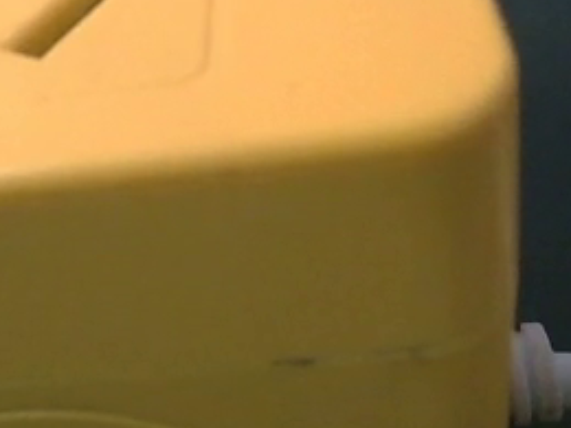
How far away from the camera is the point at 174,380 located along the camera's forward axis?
0.162ft

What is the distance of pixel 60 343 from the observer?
0.153 feet

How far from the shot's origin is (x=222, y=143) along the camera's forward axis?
0.123 feet

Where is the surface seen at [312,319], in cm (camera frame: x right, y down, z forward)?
(0.1, 0.5, 4.6)

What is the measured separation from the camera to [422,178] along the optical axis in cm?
3.8

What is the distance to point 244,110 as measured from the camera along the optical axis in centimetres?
3.8

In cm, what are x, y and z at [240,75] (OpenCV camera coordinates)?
(-0.2, -0.7, 4.0)

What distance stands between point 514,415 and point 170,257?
8.3 cm

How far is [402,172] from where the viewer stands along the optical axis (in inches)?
1.49

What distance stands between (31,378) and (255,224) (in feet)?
0.06

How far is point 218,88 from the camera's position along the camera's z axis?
0.04 metres

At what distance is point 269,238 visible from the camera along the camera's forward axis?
4.1cm

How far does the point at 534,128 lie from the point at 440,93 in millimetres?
126

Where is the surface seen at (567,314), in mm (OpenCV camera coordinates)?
(41, 15, 132)

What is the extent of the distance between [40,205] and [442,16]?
0.069ft

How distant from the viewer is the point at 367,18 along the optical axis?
0.137 feet

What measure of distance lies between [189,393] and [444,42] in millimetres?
25
